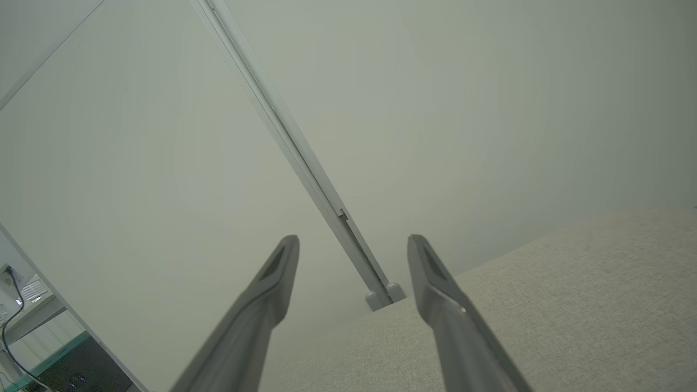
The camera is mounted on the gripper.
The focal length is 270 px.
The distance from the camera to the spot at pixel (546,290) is 30 cm.
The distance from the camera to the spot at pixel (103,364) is 167 cm.
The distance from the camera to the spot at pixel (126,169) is 75 cm.
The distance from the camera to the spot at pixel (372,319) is 43 cm.
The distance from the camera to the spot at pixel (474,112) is 64 cm.
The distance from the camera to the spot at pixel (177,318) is 84 cm.
